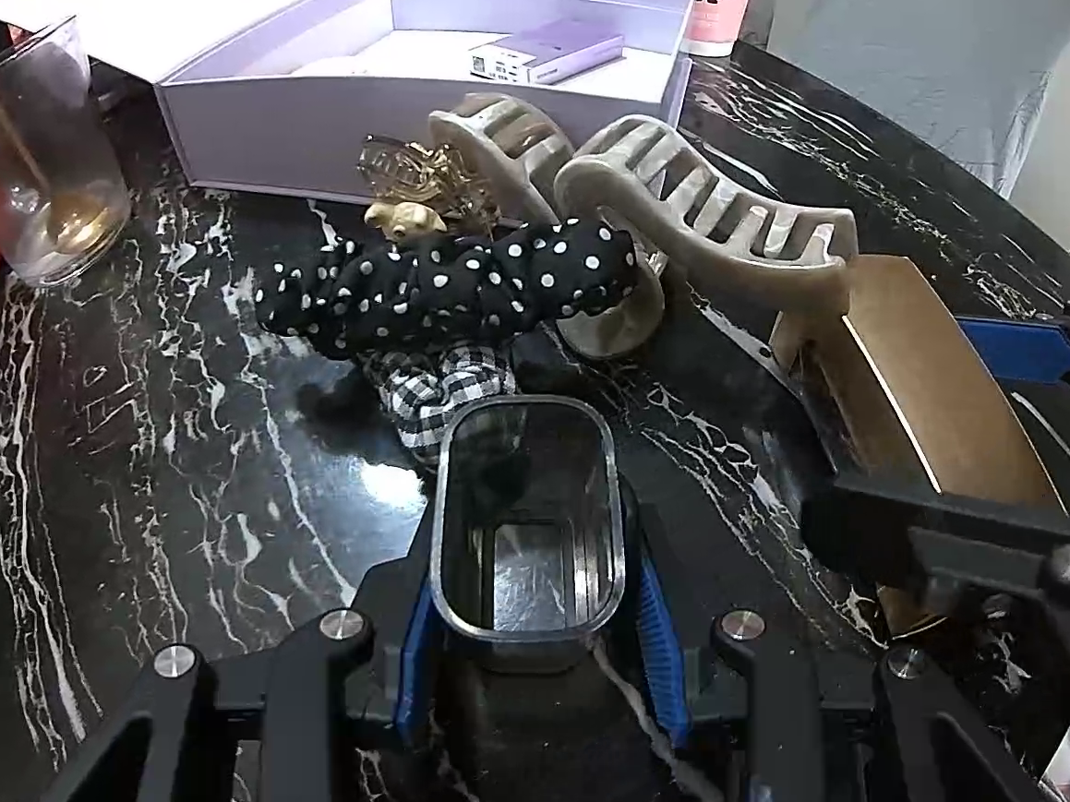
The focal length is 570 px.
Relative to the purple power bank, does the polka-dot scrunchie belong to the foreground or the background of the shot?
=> The foreground.
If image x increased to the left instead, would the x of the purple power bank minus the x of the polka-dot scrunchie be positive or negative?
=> Negative.
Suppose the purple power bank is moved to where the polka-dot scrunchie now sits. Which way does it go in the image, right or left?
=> Left.
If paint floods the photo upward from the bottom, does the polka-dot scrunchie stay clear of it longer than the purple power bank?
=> No.
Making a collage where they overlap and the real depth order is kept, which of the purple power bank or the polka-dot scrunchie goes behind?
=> The purple power bank.
